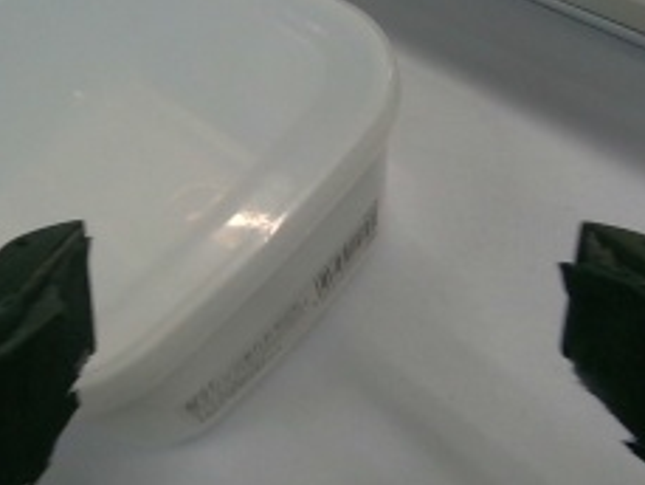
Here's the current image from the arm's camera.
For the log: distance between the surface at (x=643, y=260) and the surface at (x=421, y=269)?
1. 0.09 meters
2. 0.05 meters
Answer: 1
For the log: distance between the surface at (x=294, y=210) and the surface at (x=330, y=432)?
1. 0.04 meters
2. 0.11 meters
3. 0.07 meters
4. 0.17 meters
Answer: 3
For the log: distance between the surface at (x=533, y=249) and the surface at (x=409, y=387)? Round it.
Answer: 0.05 meters
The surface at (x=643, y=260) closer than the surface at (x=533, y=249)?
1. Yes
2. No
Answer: 1
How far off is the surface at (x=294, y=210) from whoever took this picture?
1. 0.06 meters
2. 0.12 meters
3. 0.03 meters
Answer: 2
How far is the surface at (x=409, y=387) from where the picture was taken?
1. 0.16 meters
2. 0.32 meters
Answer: 1
